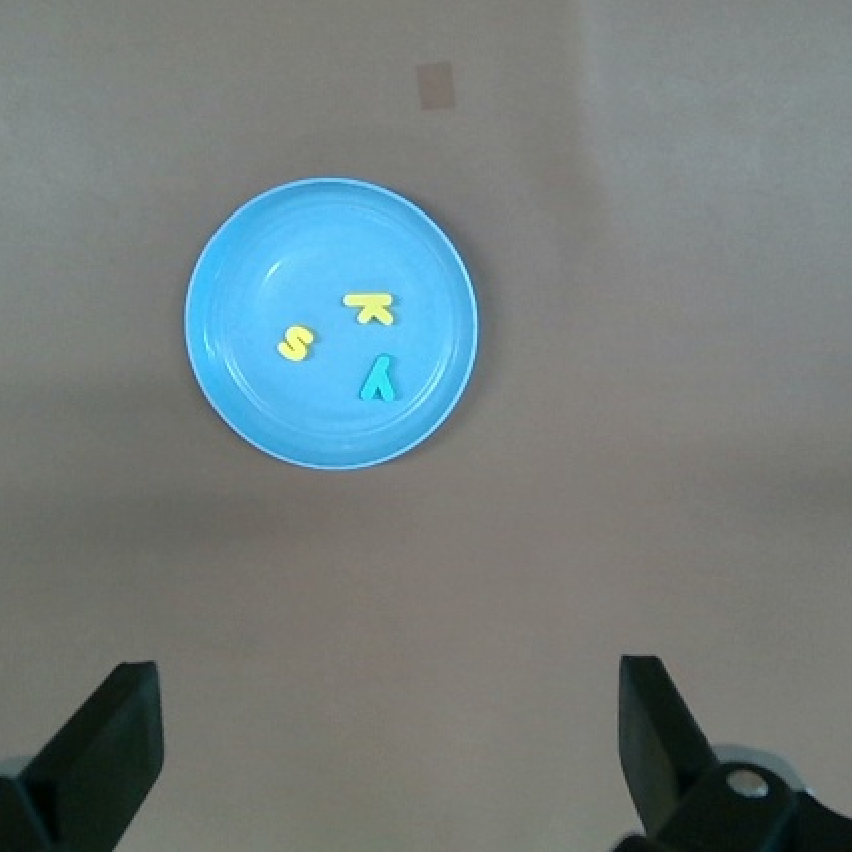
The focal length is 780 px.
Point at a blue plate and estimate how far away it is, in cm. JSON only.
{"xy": [353, 395], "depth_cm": 55.4}
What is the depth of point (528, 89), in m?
0.524
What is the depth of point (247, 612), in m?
0.590
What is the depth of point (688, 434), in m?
0.568
